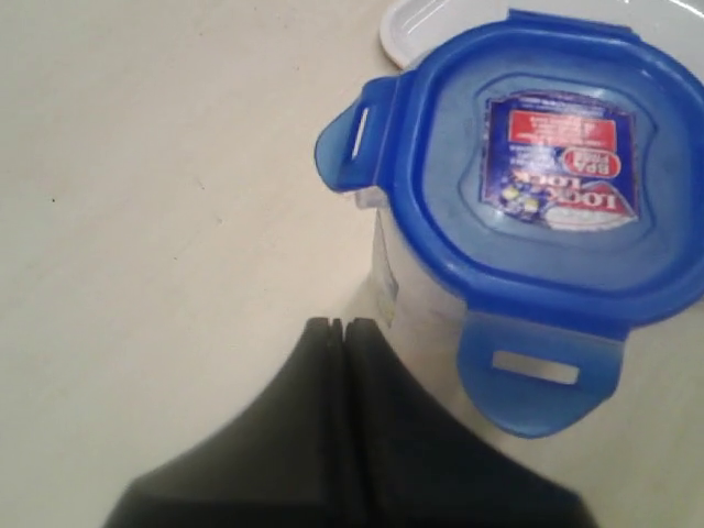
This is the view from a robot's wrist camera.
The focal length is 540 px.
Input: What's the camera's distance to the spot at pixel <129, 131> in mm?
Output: 330 mm
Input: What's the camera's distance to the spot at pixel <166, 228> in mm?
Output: 308 mm
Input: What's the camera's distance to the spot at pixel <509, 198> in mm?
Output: 127 mm
